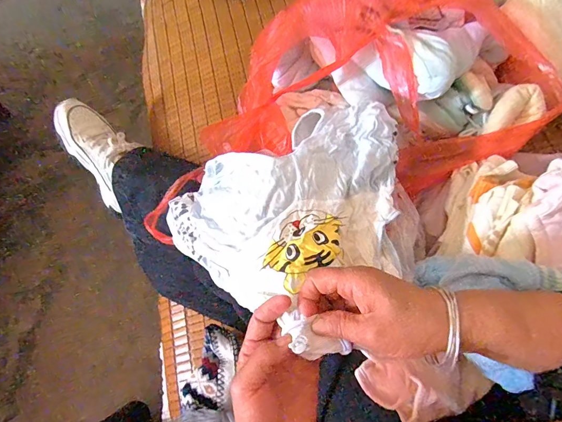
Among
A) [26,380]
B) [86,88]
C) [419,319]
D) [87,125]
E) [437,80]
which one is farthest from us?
[86,88]

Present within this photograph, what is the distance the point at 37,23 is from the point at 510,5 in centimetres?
182.3

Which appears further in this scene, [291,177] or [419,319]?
[291,177]

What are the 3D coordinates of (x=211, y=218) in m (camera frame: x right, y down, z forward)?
(-0.089, 0.009, 0.429)

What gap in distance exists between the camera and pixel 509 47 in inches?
19.76

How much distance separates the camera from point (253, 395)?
0.276 meters

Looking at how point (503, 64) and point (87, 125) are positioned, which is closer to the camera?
point (503, 64)

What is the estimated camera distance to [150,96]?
771 mm

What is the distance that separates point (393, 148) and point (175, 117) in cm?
47.4

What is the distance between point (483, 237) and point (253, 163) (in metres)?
0.280

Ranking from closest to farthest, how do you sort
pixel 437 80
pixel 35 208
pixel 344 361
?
1. pixel 344 361
2. pixel 437 80
3. pixel 35 208

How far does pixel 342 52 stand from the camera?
0.497 meters

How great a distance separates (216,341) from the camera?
0.487 metres

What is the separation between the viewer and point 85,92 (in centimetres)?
162.7

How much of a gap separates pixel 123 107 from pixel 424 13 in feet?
5.078

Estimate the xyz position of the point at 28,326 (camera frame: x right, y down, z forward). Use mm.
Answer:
(-784, 356, 1024)

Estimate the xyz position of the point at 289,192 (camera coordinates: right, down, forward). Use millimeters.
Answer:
(8, -20, 390)

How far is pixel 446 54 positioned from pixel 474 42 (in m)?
0.070

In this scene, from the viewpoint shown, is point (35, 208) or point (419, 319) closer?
point (419, 319)

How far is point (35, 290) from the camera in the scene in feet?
3.510

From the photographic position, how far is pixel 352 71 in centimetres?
51.0

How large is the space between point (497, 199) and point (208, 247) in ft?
1.124

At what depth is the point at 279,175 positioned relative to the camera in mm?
396
